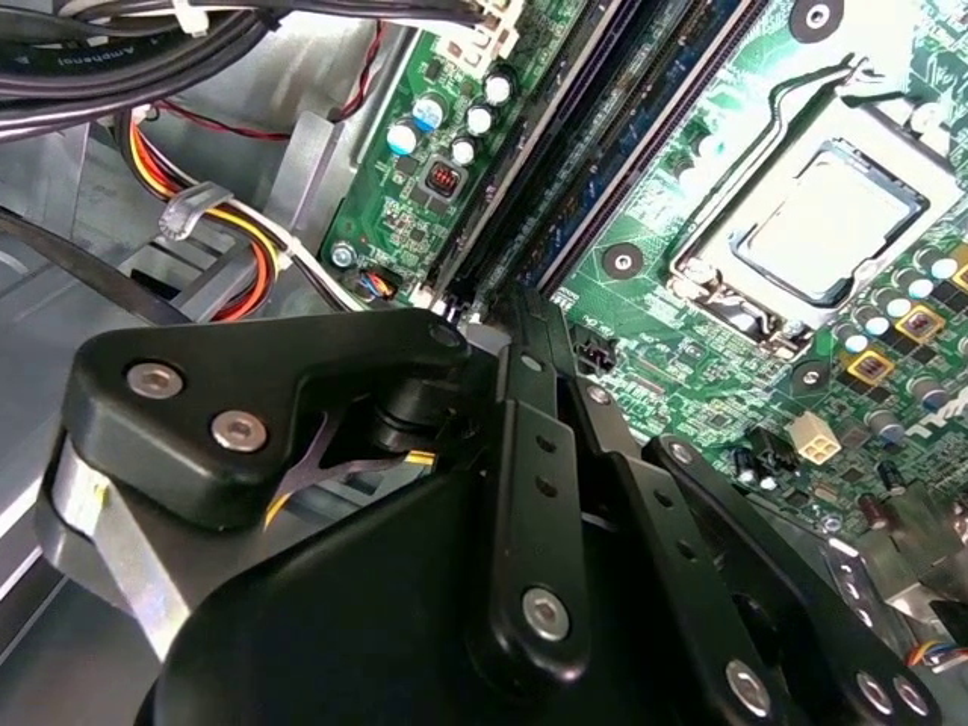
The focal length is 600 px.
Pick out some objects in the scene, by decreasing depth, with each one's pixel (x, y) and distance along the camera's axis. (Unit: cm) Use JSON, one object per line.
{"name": "green motherboard", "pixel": [679, 369], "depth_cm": 19.8}
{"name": "white plastic connector", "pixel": [811, 434], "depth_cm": 19.5}
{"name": "white plastic connector", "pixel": [474, 50], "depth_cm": 12.9}
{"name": "black cable bundle", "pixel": [56, 73], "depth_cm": 10.3}

